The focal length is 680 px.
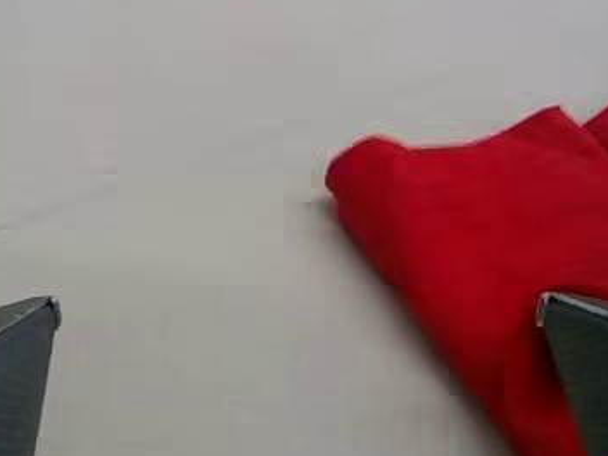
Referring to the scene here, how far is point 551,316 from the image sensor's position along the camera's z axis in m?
0.10

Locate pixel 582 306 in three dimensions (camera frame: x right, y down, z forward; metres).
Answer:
(0.037, 0.011, 0.095)

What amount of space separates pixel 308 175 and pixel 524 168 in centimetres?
5.4

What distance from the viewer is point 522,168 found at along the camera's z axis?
0.18 meters

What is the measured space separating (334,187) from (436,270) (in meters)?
0.04

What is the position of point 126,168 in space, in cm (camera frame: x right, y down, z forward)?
(-4.6, -1.5, 17.2)

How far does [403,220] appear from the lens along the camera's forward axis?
0.491ft

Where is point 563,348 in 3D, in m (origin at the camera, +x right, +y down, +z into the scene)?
(0.035, 0.016, 0.096)

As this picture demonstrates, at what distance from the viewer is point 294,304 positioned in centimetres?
14.8

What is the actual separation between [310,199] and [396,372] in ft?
0.18

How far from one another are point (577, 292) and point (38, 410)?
0.329 feet

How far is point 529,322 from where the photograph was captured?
12.2 centimetres

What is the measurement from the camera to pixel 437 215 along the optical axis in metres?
0.15

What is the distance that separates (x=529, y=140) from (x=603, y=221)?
3.2 cm

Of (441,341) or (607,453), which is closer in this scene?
(607,453)

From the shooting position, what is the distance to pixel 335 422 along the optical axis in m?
0.13

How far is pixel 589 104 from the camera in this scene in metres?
0.23

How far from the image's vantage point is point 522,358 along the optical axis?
11.9cm

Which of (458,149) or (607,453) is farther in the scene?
(458,149)

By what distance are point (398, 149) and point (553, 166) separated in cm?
4.6
